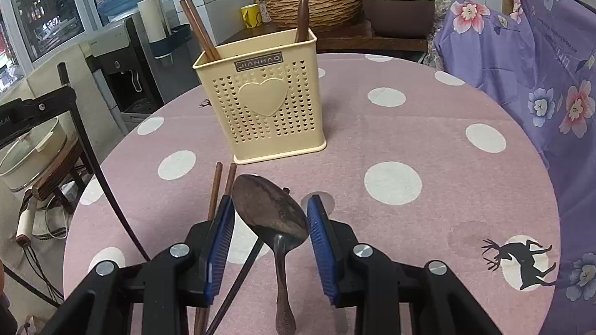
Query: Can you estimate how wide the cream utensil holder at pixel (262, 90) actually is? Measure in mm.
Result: 130 millimetres
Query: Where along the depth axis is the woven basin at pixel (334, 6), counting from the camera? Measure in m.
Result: 0.740 metres
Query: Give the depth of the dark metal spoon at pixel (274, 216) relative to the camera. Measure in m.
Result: 0.120 metres
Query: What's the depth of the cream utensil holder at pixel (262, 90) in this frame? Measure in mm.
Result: 294 millimetres
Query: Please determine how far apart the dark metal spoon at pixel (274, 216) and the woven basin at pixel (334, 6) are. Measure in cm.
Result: 80.3 centimetres
